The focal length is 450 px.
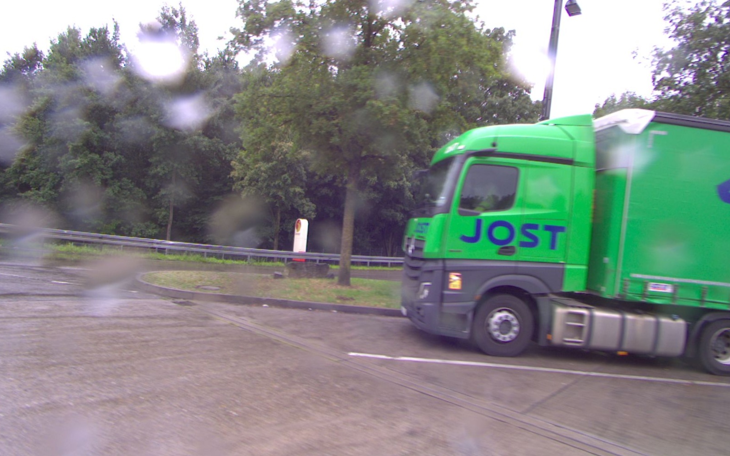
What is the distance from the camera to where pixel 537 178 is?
284 inches

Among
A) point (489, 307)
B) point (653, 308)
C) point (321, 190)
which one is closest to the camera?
point (489, 307)

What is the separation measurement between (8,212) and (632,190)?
40.0m

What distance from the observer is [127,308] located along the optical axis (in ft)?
25.4

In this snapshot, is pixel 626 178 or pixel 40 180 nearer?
pixel 626 178

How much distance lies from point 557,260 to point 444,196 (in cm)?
202

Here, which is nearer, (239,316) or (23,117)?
(239,316)

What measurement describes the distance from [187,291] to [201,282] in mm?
1279

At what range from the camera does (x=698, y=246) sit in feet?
24.3

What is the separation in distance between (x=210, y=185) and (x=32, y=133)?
1248cm

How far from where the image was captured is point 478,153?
7.11 metres

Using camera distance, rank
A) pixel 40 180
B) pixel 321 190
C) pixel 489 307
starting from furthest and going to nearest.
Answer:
pixel 40 180 → pixel 321 190 → pixel 489 307

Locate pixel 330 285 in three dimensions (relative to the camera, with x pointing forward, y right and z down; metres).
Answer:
(11.91, -0.91, 1.48)

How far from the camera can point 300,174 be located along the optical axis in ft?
84.9

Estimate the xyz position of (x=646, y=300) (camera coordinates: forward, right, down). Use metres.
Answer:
(7.30, 4.53, 1.13)

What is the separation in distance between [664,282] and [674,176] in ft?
5.32

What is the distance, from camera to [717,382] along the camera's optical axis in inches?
275

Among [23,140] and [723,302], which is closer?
[723,302]

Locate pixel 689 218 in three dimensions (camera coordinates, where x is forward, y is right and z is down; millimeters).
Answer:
(7356, 5208, -137)

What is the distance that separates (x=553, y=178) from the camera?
7225 mm

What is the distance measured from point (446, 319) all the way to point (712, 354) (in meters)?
4.46

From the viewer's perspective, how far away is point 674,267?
289 inches

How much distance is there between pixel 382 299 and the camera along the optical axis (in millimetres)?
10777
